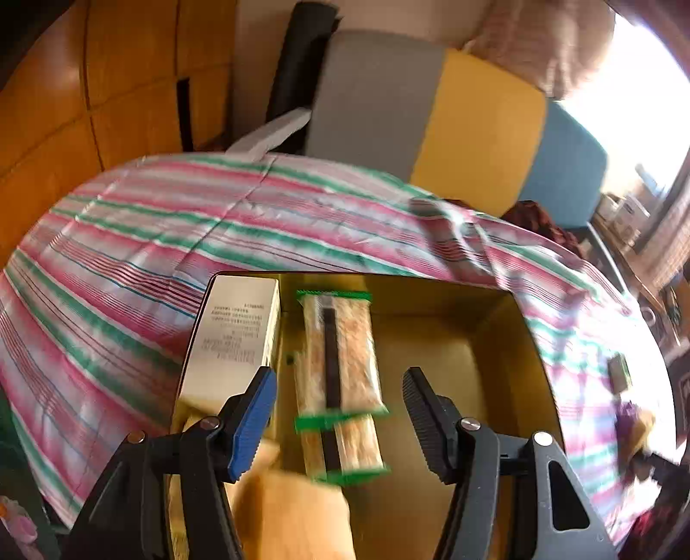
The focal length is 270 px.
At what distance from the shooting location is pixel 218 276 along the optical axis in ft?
0.608

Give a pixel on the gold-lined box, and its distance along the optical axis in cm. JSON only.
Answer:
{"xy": [496, 345], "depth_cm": 23.4}

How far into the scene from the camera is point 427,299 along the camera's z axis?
230 mm

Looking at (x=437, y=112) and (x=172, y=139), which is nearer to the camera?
(x=437, y=112)

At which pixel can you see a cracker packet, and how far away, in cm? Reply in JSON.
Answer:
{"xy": [337, 349], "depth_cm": 17.5}

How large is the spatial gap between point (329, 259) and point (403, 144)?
2.150 feet

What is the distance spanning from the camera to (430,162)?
2.381 ft

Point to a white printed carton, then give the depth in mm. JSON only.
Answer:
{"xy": [235, 336], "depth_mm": 157}

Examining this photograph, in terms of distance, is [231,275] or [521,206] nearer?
[231,275]

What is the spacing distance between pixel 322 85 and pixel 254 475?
0.939 m

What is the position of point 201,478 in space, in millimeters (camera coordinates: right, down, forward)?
(-35, 45, 49)

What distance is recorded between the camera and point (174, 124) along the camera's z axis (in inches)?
25.79

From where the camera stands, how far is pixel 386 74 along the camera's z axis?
0.580 m

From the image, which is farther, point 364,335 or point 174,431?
point 364,335

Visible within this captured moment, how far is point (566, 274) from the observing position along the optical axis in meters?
0.312

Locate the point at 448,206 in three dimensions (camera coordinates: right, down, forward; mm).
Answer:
(169, -144, 367)

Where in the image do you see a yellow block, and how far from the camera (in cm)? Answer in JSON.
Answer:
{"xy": [293, 508], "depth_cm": 10.8}

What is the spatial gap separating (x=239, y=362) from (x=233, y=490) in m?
0.076

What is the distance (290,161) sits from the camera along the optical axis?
0.362 meters

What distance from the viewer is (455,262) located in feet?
0.983

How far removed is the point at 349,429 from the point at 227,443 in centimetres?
10.9
